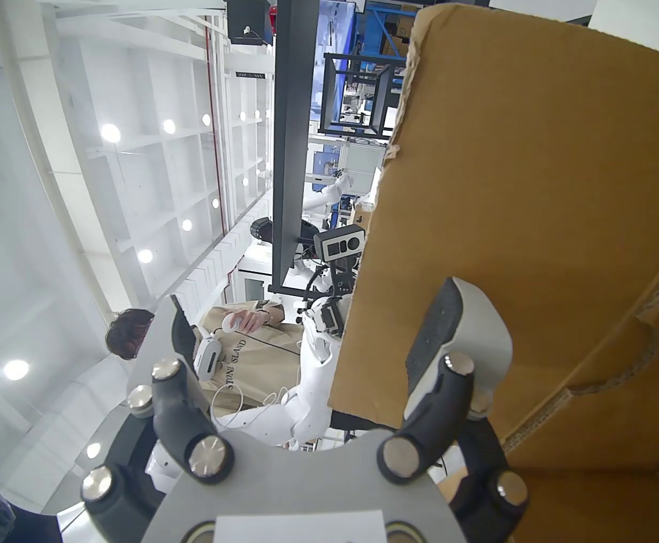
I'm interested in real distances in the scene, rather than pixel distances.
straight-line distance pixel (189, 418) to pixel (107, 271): 16.0 ft
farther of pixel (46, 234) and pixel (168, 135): pixel (168, 135)
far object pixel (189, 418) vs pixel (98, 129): pixel (98, 129)
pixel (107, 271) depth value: 12.0 ft
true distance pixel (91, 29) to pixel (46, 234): 8.9 ft
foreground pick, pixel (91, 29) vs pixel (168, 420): pixel (168, 420)
